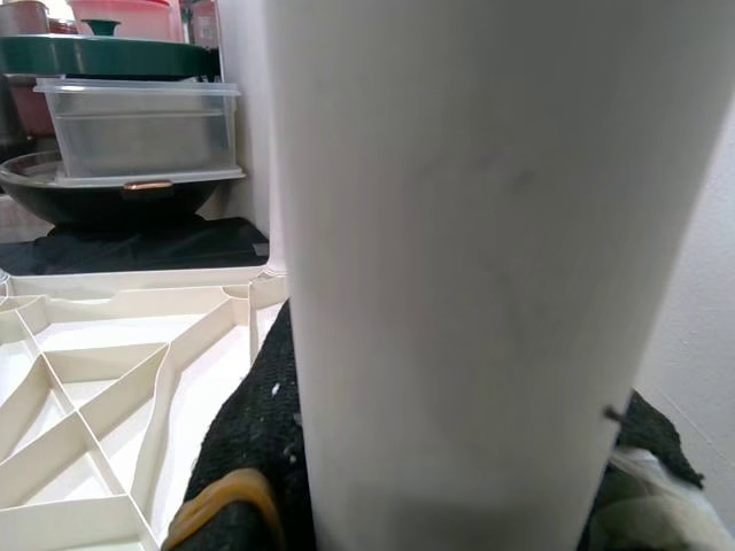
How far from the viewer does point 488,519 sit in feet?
0.21

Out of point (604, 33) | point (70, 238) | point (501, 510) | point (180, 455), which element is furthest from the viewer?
point (70, 238)

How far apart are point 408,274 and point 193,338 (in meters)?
0.41

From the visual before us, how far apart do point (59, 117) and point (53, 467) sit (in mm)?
562

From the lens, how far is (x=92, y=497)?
0.838 ft

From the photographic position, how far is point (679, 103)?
0.05 m

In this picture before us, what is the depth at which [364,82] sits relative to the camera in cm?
4.8

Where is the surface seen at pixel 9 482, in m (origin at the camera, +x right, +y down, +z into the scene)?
(-0.213, 0.126, 0.275)

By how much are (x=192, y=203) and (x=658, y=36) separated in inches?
32.25

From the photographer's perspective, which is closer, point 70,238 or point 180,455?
point 180,455

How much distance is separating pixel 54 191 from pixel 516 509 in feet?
2.66

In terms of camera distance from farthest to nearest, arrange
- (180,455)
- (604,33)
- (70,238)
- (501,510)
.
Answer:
(70,238) → (180,455) → (501,510) → (604,33)

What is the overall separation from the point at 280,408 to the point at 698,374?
0.29 metres

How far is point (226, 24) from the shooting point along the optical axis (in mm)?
719

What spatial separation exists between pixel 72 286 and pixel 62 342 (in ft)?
0.33

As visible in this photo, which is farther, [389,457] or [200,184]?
[200,184]

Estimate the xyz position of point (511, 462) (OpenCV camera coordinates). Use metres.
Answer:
(0.019, 0.025, 0.061)

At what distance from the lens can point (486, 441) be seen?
0.195 feet

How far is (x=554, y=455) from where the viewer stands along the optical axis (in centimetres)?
6.1

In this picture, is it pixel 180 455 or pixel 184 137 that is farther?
pixel 184 137

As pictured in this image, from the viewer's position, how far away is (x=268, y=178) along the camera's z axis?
0.71 meters

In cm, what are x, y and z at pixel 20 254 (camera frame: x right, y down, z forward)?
(-47.1, -2.1, 62.4)

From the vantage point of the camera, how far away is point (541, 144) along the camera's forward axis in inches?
1.83
